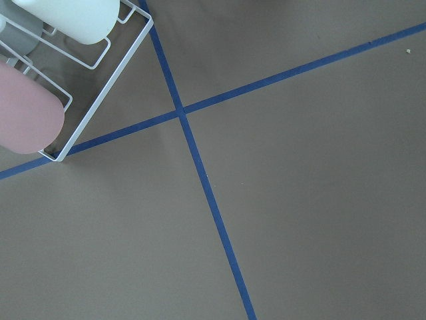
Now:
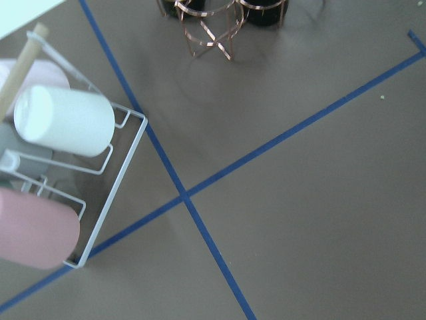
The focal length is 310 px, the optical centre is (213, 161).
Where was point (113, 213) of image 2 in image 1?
[101, 114]
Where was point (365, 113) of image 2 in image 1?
[386, 64]
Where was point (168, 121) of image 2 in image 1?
[177, 27]
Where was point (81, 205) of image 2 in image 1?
[67, 98]
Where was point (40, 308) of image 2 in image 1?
[11, 196]
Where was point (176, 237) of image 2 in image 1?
[164, 152]
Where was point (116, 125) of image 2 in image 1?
[118, 19]
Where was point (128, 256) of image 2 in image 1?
[111, 161]
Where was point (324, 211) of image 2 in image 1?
[319, 155]
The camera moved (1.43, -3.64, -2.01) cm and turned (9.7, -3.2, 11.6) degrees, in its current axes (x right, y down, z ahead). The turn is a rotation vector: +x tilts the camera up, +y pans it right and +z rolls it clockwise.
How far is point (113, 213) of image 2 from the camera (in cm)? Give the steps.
In image 1: (101, 114)
Lens distortion: small
Corrected for the turn = (101, 114) rotated by (-9.7, 3.2, -11.6) degrees = (119, 188)
Parallax in y = 188 - 213 = -25 px
Pixels from centre = 188 - 161 = 27 px
Depth = (focal length × move down - pixels from centre × move ahead) / parallax = (310 × (-3.64) - 27 × (-2.01)) / (-25) = (-1128.4 - (-54.27)) / (-25) = -1074.13 / (-25) = 43.0 cm
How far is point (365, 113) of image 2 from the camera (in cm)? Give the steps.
In image 1: (386, 64)
Lens distortion: small
Corrected for the turn = (386, 64) rotated by (-9.7, 3.2, -11.6) degrees = (383, 83)
Parallax in y = 83 - 113 = -30 px
Pixels from centre = 83 - 161 = -78 px
Depth = (focal length × move down - pixels from centre × move ahead) / parallax = (310 × (-3.64) - (-78) × (-2.01)) / (-30) = (-1128.4 - 156.78) / (-30) = -1285.18 / (-30) = 42.8 cm
